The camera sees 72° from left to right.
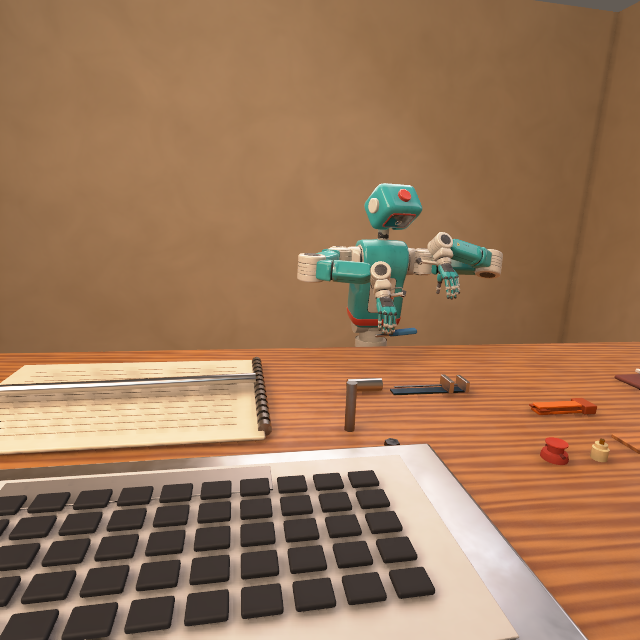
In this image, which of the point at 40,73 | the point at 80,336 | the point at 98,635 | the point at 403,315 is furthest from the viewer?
the point at 403,315

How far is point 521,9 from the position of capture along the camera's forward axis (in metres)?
3.187

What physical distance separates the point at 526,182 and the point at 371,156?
4.269ft

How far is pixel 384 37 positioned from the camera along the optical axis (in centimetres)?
306.7

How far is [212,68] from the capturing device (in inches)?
115.08

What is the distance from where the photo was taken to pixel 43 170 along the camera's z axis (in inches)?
113.73

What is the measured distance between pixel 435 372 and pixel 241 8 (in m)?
2.884

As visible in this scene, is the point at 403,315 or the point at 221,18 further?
the point at 403,315

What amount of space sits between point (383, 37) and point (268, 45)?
807 millimetres

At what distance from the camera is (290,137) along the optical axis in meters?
3.113

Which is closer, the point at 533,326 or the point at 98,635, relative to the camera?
the point at 98,635

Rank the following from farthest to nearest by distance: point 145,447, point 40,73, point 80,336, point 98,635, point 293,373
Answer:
1. point 80,336
2. point 40,73
3. point 293,373
4. point 145,447
5. point 98,635

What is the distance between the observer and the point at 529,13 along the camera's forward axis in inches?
126.11

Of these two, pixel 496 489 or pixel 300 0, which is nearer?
pixel 496 489

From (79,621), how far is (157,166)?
3.057m

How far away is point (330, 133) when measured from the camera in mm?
3155

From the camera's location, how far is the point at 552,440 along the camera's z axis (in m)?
0.760

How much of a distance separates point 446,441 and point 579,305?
11.573 feet

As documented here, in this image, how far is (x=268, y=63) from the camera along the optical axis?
2.976 metres

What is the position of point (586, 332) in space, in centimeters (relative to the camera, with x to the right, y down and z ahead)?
(220.8, 10.4, 364.2)

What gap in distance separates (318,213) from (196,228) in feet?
2.930

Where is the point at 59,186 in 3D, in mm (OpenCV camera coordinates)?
(-1735, -889, 2927)

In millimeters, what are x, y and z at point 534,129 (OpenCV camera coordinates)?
(1668, -1482, 3418)
